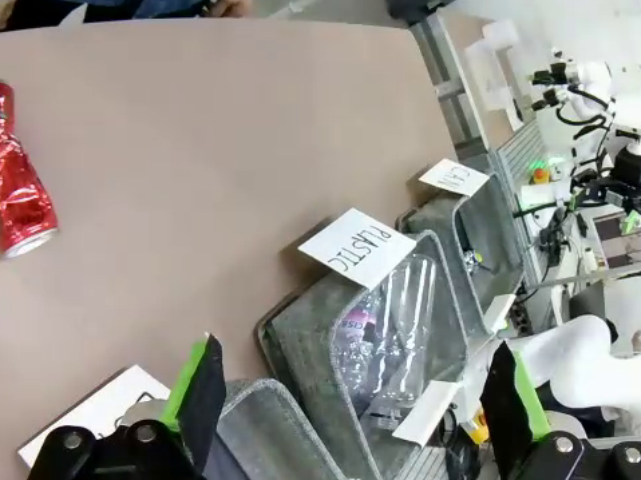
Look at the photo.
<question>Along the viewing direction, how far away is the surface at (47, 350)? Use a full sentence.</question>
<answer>Along the camera's viewing axis, the surface at (47, 350) is 35.2 cm out.</answer>
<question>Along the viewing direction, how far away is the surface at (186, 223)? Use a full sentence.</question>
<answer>Along the camera's viewing axis, the surface at (186, 223) is 51.8 cm out.</answer>
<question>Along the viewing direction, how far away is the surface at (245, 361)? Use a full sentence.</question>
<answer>Along the camera's viewing axis, the surface at (245, 361) is 54.0 cm out.</answer>
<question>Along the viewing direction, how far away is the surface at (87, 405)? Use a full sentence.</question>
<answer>Along the camera's viewing axis, the surface at (87, 405) is 34.8 cm out.</answer>
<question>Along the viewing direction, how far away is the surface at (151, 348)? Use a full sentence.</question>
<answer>Along the camera's viewing axis, the surface at (151, 348) is 44.0 cm out.</answer>
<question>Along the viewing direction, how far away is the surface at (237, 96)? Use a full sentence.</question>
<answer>Along the camera's viewing axis, the surface at (237, 96) is 64.9 cm out.</answer>
